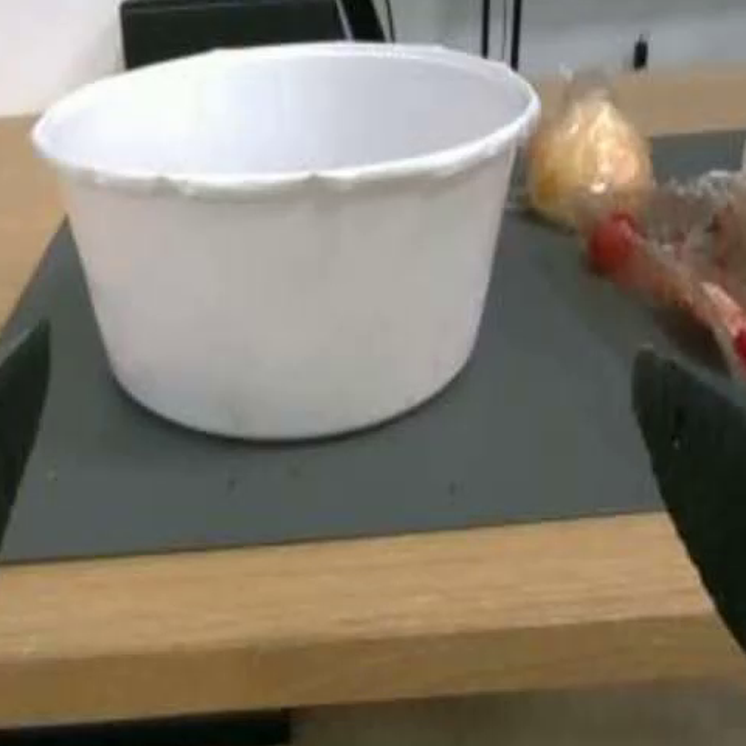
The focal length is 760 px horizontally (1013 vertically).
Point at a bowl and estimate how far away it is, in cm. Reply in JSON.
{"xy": [289, 238], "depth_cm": 27.5}
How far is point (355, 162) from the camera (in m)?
0.457
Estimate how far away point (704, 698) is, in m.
1.210
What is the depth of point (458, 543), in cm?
27.7
